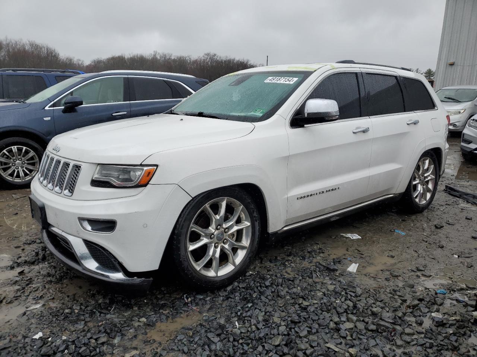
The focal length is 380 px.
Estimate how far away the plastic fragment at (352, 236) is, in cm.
415.6
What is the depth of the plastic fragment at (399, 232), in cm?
430.1
